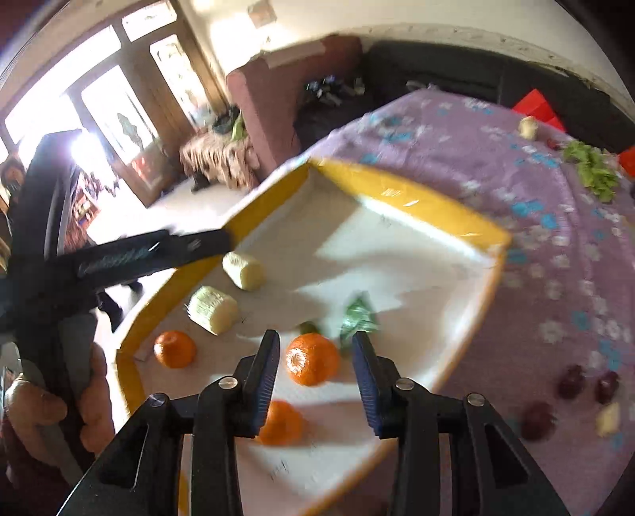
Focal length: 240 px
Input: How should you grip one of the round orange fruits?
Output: Gently, without squeezing hard
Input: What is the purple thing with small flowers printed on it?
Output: It is a cloth spread over the table.
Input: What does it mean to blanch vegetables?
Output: Boil briefly, then chill in ice water
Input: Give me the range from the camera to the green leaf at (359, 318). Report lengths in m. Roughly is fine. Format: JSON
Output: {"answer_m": 0.18}
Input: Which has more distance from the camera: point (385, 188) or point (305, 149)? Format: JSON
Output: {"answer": "point (305, 149)"}
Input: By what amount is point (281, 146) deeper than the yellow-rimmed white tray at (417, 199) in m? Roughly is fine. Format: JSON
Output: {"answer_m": 1.02}
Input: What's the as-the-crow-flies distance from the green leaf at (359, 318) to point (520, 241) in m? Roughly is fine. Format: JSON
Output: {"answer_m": 0.18}
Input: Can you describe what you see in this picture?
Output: Black gripper jaws reach over a white tray with a yellow rim holding small orange fruits and pale chunks, on a flowered cloth in a room with a sofa and glass-paned wooden doors, while a hand holds a black and grey device at the left.
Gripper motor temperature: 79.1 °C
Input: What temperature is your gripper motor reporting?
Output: 79.1 °C
